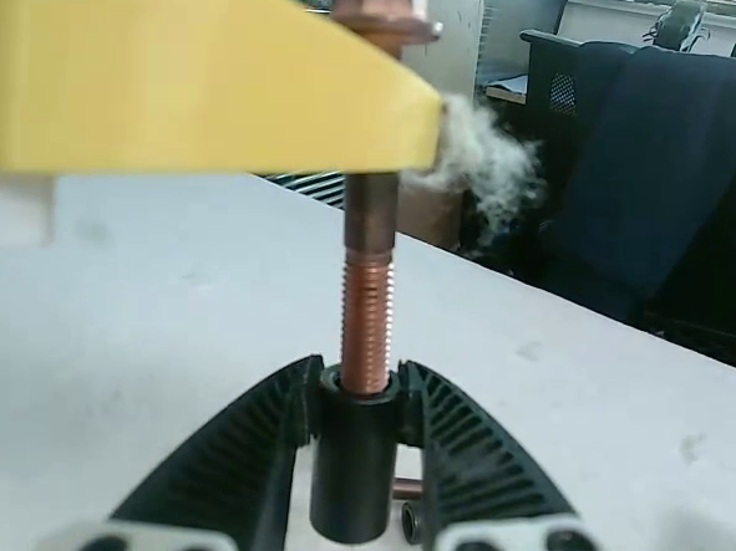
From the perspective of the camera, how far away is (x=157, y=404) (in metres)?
0.31

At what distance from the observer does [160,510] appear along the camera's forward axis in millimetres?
79

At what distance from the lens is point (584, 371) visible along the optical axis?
0.39m

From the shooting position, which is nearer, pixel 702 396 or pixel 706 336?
pixel 702 396

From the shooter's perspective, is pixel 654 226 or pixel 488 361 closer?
pixel 488 361

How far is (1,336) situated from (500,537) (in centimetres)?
35.3

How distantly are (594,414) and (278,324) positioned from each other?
0.21 metres

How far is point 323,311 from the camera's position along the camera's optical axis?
41.0 cm

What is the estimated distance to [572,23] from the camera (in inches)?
79.48

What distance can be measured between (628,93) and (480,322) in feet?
0.77

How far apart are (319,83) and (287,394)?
65 millimetres

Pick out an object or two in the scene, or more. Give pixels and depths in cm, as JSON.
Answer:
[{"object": "upright black sleeve", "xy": [353, 470], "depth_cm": 12.0}]

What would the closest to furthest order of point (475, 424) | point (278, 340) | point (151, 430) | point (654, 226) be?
point (475, 424)
point (151, 430)
point (278, 340)
point (654, 226)

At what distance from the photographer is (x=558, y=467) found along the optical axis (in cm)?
30.4

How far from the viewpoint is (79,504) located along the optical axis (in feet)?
0.81

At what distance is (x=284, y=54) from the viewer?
6.4 cm

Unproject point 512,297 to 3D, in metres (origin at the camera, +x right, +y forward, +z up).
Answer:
(0.121, 0.468, -0.019)

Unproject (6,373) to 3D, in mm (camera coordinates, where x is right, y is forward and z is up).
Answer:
(-197, 311, -54)
